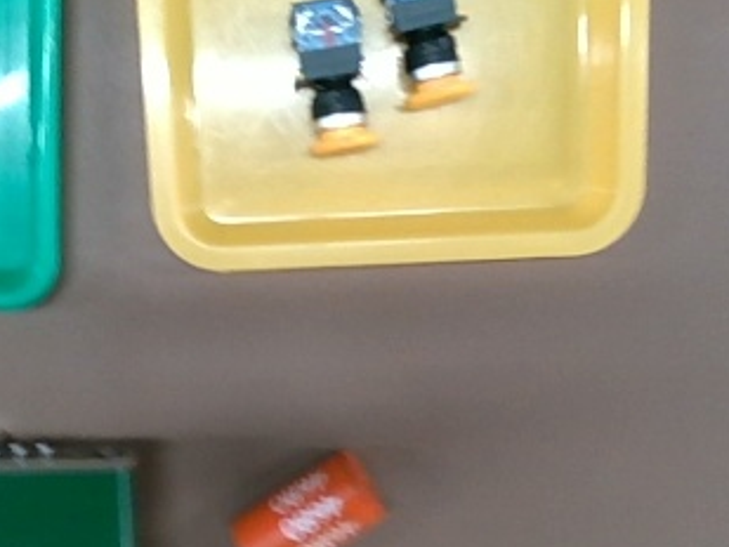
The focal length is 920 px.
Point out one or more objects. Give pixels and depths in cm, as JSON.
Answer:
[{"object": "yellow tray", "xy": [385, 215], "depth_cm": 52.4}]

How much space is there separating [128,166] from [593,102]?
260mm

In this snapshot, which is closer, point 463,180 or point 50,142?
point 50,142

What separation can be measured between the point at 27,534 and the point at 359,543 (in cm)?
19.8

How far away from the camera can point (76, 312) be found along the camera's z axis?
514mm

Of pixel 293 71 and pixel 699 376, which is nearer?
pixel 293 71

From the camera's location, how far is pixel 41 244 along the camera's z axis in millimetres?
489

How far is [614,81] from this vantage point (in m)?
0.508

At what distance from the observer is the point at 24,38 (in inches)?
19.48

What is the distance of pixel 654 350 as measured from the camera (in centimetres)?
54.8

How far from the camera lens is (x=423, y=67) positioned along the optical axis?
1.630 ft

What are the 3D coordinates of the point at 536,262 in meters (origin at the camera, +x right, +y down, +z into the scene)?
(0.098, -0.005, 0.536)

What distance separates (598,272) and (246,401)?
8.56 inches

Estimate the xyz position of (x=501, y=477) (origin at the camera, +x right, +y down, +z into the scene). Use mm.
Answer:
(82, 123, 550)

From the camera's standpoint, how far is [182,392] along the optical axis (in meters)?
0.526

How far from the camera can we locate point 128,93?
504mm

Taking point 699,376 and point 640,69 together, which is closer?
point 640,69

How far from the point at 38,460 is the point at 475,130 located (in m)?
0.298
